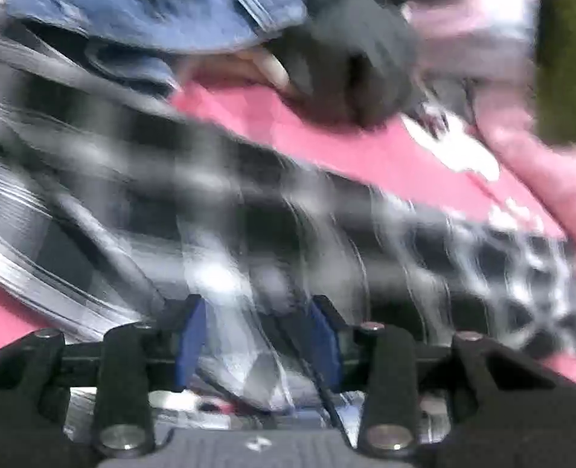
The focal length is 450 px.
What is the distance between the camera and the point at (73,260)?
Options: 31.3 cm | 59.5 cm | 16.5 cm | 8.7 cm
16.5 cm
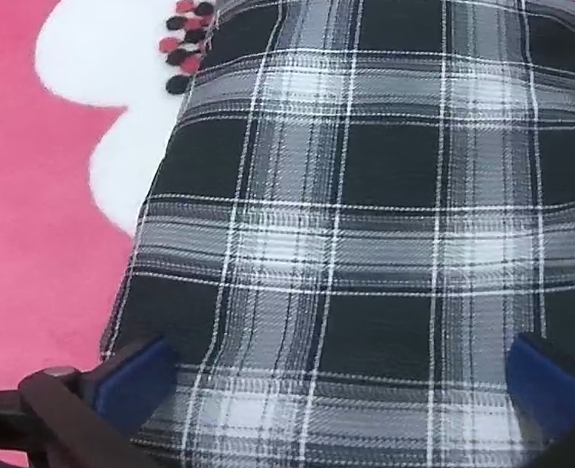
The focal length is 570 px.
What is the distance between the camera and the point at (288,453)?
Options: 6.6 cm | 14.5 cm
14.5 cm
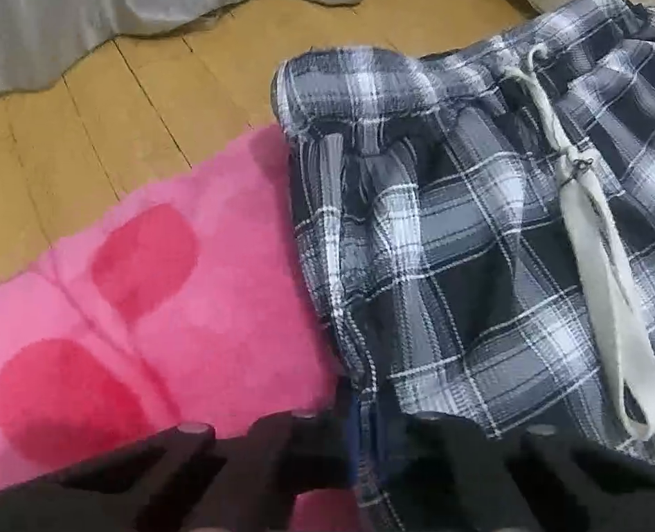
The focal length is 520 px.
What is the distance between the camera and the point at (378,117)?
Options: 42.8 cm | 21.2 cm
21.2 cm
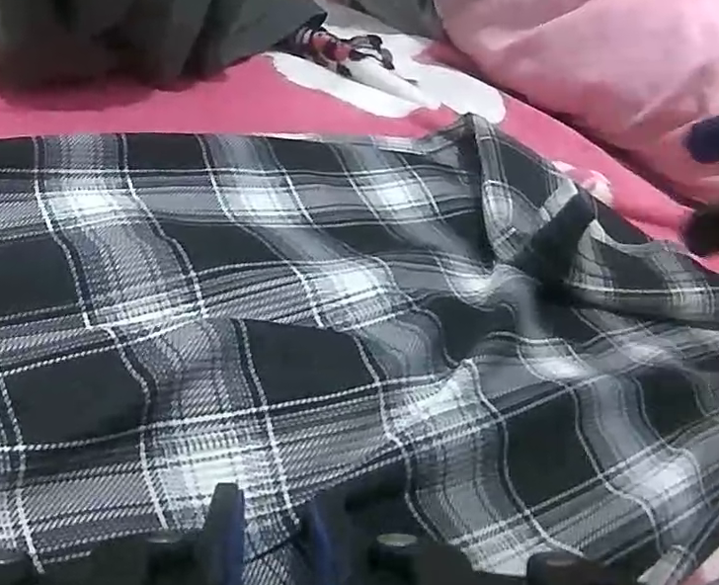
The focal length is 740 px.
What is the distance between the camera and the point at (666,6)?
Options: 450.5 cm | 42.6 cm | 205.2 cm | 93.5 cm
42.6 cm
